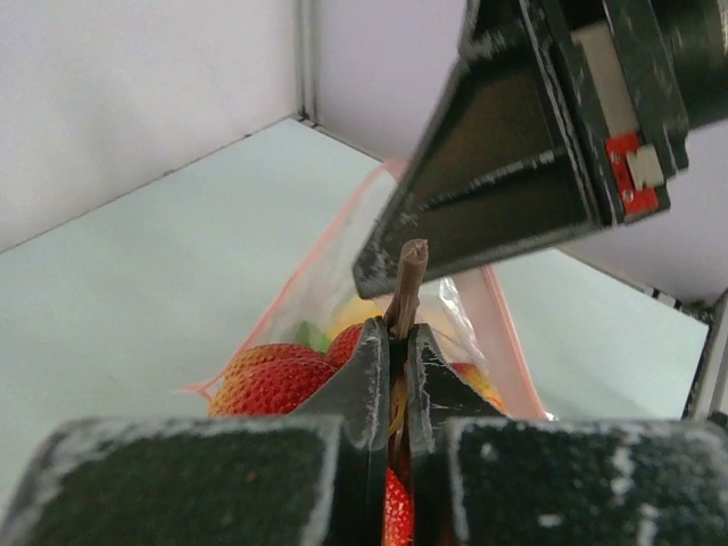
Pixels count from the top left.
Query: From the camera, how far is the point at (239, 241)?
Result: About 24.7 in.
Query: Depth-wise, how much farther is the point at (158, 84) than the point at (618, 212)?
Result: About 21.1 in.
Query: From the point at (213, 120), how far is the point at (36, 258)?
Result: About 12.0 in.
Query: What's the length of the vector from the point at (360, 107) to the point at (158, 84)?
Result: About 12.3 in.
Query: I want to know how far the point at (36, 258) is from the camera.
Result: About 23.1 in.
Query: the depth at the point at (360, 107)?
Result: About 32.7 in.
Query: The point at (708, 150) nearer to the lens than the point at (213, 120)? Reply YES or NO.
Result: YES.
